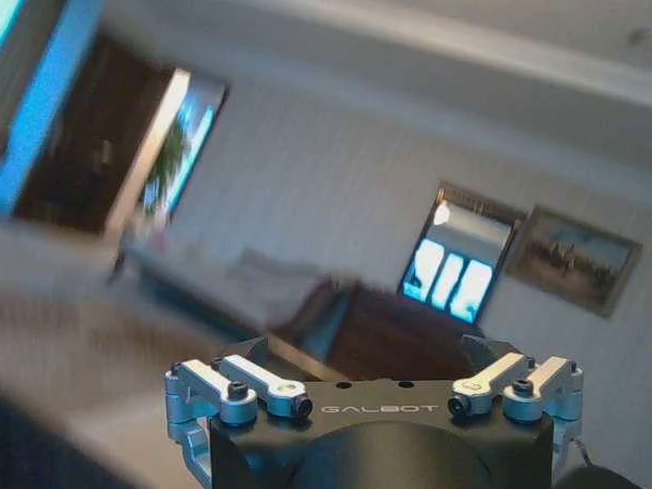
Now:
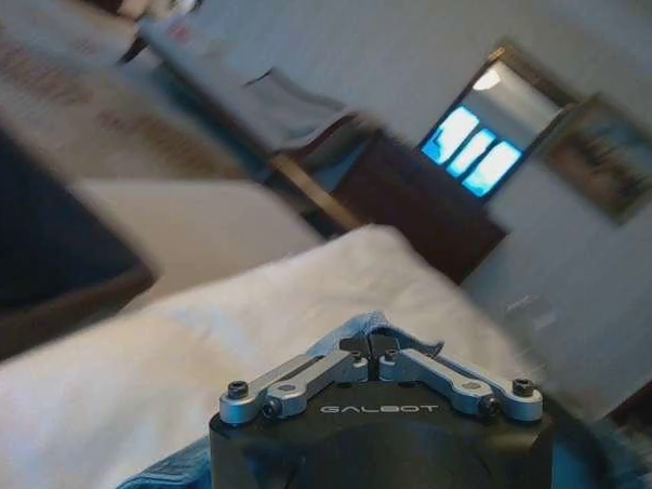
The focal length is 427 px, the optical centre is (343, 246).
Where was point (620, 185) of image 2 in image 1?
[590, 280]
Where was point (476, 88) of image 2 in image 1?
[433, 224]
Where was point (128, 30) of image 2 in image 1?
[110, 249]
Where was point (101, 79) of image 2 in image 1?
[89, 301]
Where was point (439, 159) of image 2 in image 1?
[421, 295]
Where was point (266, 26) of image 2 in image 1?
[235, 218]
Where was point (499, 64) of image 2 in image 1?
[444, 203]
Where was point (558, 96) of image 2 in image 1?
[505, 217]
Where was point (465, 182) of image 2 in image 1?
[452, 310]
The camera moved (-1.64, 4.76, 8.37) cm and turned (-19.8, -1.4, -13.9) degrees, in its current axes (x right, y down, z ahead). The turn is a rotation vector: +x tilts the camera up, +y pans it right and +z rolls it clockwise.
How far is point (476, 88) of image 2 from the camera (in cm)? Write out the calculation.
Same point in image 1: (433, 224)
Lens distortion: small
Corrected for the turn = (433, 224) rotated by (19.8, 1.4, 13.9) degrees = (473, 95)
Disparity in y = 95 - 88 = 7 px, too small to triangulate
Depth by eye ≈ 319.2 cm
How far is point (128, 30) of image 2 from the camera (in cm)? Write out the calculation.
Same point in image 1: (110, 249)
Lens distortion: small
Corrected for the turn = (110, 249) rotated by (19.8, 1.4, 13.9) degrees = (130, 37)
Disparity in y = 37 - 30 = 7 px, too small to triangulate
Depth by eye ≈ 402.2 cm
